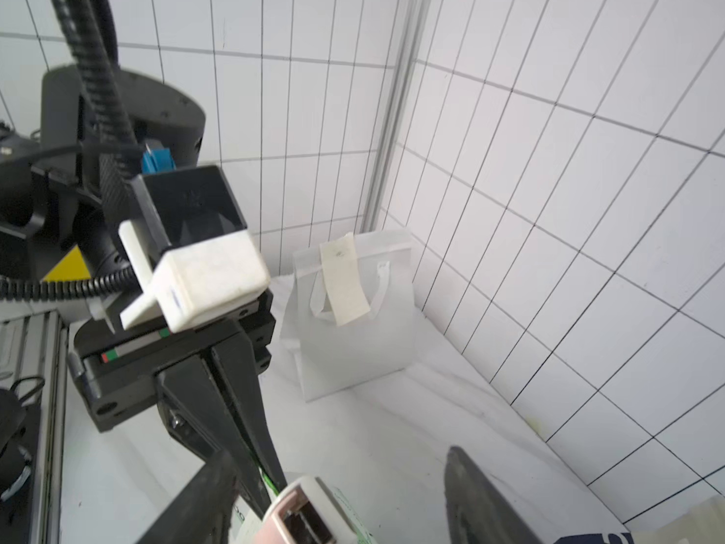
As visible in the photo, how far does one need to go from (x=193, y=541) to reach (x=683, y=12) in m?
0.62

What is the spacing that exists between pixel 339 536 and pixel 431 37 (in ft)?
2.64

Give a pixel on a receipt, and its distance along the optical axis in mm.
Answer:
(343, 279), 543 mm

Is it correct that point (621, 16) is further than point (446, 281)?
No

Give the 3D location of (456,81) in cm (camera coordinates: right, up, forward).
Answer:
(17.9, 34.5, 66.6)

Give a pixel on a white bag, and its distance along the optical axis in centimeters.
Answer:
[352,342], 57.4 centimeters

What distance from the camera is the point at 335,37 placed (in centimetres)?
63.8

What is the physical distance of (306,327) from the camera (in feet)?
1.72

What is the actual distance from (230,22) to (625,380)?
79.7 cm

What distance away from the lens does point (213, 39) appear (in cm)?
52.6

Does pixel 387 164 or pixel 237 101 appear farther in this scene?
pixel 387 164

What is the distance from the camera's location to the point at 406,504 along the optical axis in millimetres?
478

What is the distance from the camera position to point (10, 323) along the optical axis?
21.64 inches

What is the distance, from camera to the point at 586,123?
1.648ft

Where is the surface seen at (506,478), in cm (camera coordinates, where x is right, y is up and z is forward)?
(22.7, -30.9, 54.0)

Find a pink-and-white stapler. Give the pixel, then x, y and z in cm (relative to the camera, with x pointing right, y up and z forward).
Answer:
(301, 531), at (-2.3, -9.1, 11.9)

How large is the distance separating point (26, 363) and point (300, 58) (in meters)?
0.69

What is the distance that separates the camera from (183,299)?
0.10m

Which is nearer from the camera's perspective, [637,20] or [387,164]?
[637,20]

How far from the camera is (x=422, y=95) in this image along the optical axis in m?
0.74
